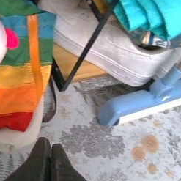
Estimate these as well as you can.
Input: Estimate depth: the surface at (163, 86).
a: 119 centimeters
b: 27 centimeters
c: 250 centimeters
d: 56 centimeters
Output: d
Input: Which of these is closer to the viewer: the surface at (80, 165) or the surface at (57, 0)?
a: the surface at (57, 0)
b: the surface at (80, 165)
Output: b
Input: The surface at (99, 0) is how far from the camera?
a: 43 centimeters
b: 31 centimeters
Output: a
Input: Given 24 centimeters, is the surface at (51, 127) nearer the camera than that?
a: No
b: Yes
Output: a
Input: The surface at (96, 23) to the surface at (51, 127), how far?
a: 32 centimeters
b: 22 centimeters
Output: b
